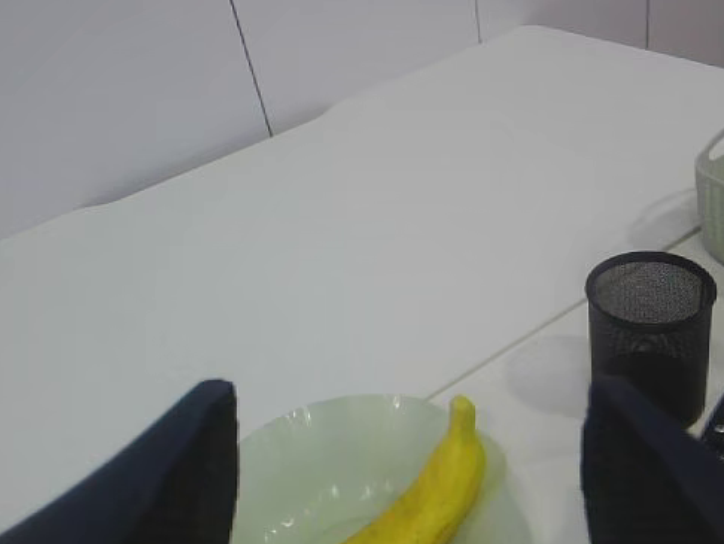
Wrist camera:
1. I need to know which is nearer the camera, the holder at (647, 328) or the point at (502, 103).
It looks like the holder at (647, 328) is nearer.
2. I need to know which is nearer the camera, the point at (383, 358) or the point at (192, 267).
It looks like the point at (383, 358) is nearer.
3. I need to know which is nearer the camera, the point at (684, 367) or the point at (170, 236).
It looks like the point at (684, 367) is nearer.
